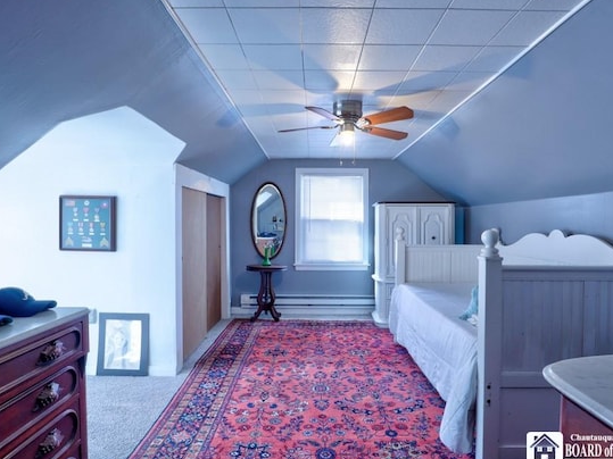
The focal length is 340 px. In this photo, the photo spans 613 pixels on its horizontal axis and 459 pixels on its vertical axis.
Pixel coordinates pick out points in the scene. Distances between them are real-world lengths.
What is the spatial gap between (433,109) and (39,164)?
3.38m

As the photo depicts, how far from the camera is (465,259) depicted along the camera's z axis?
3.84 m

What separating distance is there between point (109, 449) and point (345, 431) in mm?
1428

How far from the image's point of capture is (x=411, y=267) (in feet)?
12.6

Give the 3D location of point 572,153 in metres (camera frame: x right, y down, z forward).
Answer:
(1.76, -0.50, 2.25)

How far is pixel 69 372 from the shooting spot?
1.40 meters

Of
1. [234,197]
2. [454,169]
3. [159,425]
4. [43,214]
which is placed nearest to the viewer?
[159,425]

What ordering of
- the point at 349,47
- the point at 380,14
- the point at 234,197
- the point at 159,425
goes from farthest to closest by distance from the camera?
the point at 234,197, the point at 159,425, the point at 349,47, the point at 380,14

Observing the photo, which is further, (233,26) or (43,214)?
(43,214)

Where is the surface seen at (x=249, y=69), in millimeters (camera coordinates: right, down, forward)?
(-363, -1022, 2187)

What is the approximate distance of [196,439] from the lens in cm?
214

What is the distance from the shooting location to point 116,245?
298 centimetres

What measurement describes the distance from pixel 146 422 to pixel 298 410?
1035 mm

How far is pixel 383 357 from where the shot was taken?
135 inches

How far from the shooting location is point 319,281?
5003mm

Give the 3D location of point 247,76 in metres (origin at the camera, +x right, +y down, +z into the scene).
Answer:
(-0.39, -1.02, 2.29)

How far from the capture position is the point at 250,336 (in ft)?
13.2

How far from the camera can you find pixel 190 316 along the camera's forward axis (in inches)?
138

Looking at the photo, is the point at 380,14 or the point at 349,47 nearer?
the point at 380,14

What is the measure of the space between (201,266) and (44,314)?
2466 millimetres

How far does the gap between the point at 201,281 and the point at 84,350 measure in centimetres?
237

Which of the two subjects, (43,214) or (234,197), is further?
(234,197)

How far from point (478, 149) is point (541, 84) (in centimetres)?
118
